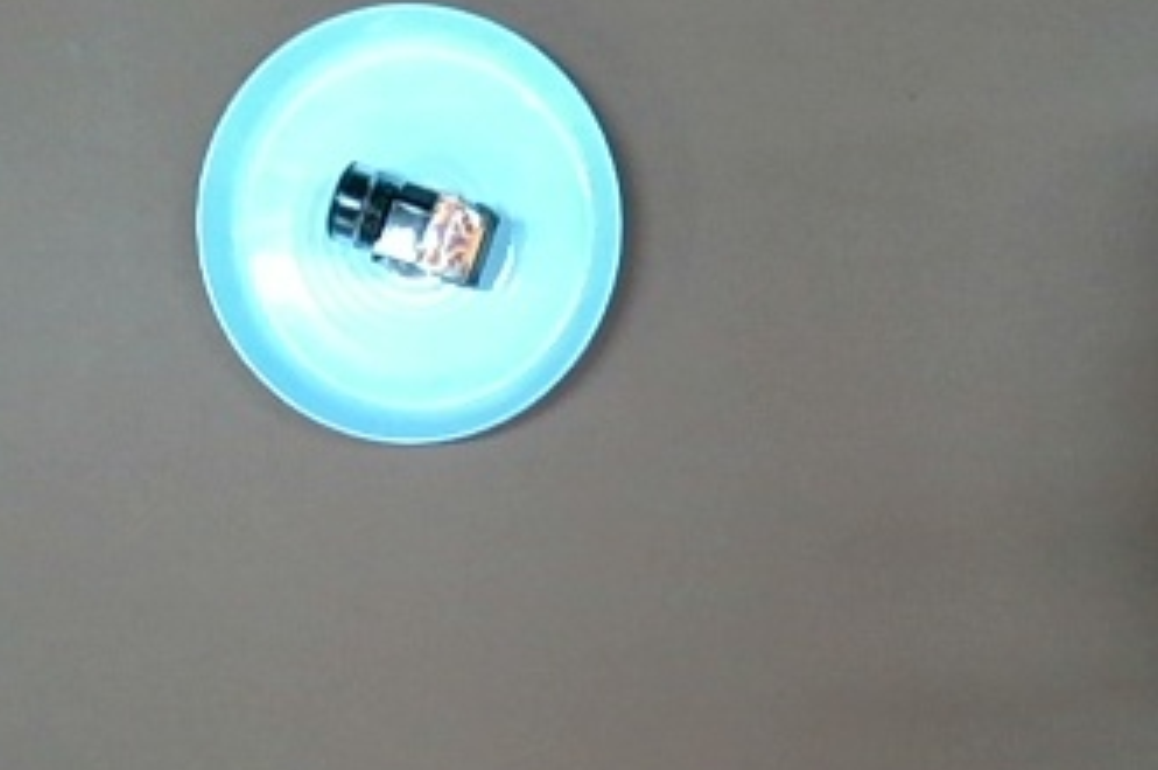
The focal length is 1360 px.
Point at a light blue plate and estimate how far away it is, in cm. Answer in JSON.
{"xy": [432, 96], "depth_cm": 58.6}
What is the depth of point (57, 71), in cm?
60.2
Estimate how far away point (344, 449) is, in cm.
61.8
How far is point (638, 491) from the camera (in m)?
0.612
